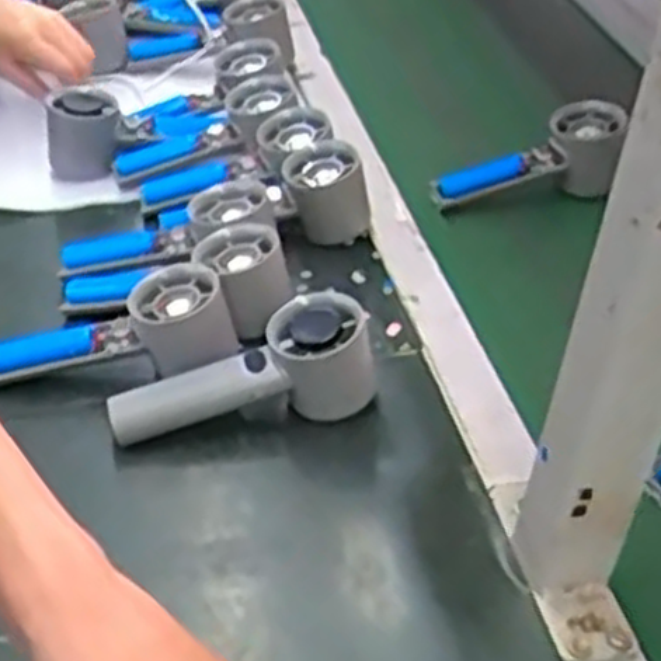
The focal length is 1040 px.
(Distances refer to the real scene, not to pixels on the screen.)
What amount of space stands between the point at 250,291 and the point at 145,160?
22.5 centimetres

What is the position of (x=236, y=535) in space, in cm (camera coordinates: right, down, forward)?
(-5.1, 11.2, 56.3)

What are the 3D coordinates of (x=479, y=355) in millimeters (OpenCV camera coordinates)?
(97, 17, 684)

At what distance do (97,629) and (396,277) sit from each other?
0.495 meters

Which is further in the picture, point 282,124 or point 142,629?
point 282,124

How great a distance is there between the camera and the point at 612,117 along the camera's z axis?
2.700 ft

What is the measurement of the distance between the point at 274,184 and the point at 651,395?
397 millimetres

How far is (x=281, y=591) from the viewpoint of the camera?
1.767 ft

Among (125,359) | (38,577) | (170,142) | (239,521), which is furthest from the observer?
(170,142)

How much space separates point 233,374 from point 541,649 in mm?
236

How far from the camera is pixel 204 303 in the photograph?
0.633 meters

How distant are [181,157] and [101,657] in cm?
61.3

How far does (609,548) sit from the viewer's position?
1.615ft

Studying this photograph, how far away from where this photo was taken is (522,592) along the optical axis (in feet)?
1.721

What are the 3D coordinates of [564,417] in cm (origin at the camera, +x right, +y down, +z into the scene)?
(10.6, 4.0, 47.4)

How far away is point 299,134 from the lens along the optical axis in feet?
2.636

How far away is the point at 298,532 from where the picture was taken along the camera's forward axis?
1.856ft

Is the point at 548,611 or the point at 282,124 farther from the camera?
the point at 282,124

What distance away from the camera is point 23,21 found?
0.885 metres

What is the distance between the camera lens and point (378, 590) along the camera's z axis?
21.10 inches

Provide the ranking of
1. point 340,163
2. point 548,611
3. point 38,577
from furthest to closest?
point 340,163, point 548,611, point 38,577

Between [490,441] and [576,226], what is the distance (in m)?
0.262

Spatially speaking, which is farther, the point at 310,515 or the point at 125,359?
the point at 125,359
